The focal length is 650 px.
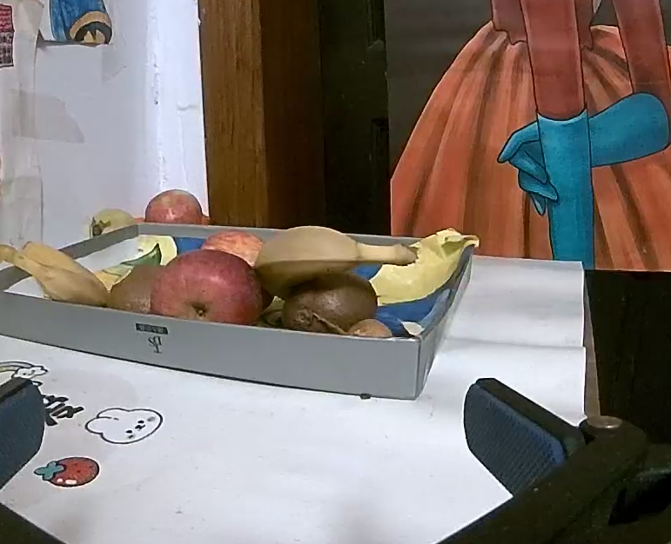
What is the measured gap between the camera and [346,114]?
0.928 m

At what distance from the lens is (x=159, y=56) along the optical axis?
0.751 m

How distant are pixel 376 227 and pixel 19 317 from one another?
618 millimetres

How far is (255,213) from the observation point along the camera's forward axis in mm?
773

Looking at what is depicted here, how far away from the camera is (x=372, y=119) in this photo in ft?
3.022

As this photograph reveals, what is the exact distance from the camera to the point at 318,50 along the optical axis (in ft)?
2.956

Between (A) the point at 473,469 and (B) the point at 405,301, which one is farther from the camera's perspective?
(B) the point at 405,301

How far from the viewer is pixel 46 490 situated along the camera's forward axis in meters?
0.263

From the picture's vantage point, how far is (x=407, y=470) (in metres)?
0.292

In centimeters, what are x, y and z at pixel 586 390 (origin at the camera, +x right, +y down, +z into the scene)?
(14.9, 7.1, 36.1)

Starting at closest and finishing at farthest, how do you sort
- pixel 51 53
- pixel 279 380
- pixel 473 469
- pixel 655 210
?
pixel 473 469 → pixel 279 380 → pixel 51 53 → pixel 655 210

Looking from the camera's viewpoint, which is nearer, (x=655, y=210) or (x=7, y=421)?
(x=7, y=421)

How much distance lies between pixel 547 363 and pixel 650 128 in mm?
588

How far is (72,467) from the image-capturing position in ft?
0.929

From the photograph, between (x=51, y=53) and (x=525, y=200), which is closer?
(x=51, y=53)

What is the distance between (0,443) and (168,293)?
0.292m

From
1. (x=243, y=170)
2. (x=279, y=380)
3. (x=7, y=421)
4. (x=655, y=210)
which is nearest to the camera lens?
(x=7, y=421)

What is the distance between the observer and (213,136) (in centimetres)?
75.9

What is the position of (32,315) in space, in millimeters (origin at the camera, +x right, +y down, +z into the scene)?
(-213, 33, 425)

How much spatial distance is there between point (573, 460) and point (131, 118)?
0.731 meters

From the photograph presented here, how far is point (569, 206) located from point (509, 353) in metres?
0.540

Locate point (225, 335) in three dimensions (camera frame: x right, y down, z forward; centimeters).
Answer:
(-6.3, 3.7, 37.3)

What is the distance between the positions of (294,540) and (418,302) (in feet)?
0.947
